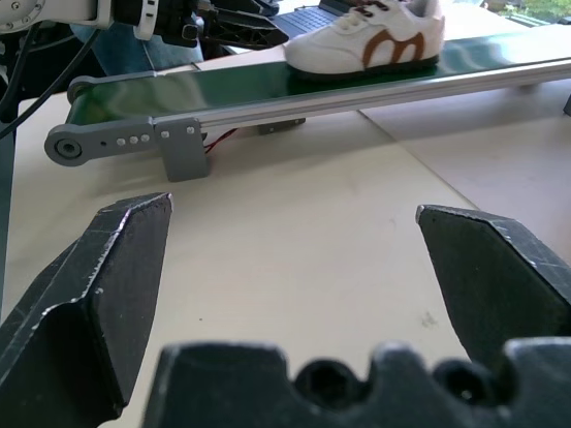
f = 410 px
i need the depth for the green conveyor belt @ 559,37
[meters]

0.44 m

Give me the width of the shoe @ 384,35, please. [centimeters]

6 cm

